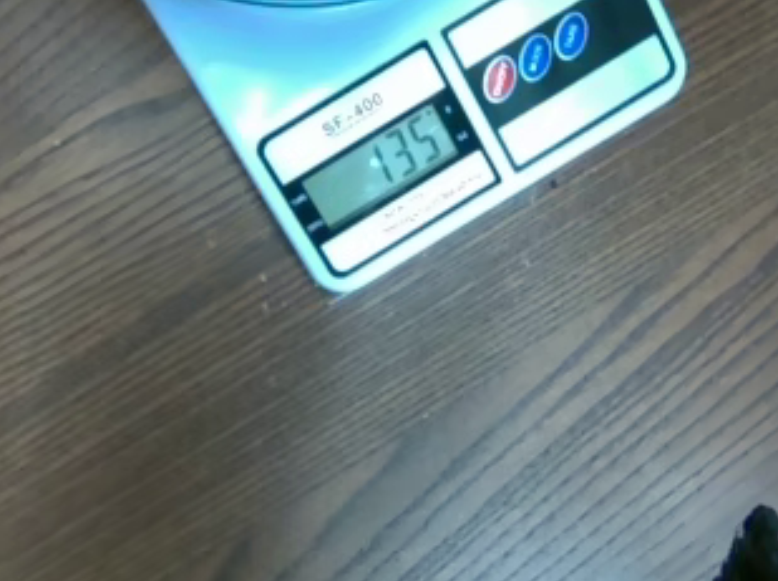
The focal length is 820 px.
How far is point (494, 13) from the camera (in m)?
0.277
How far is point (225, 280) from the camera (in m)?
0.302
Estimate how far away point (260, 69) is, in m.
0.273
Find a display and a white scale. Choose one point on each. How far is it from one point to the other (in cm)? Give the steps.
Display: pixel (406, 152), depth ~ 28.5 cm
White scale: pixel (406, 101), depth ~ 28.0 cm
Difference in the image plane ~ 1.6 cm
Depth difference = 28.5 - 28.0 = 0.5 cm
Distance = sqrt(difference in the image plane**2 + depth difference**2) = sqrt(1.6**2 + 0.5**2) = 1.7 cm
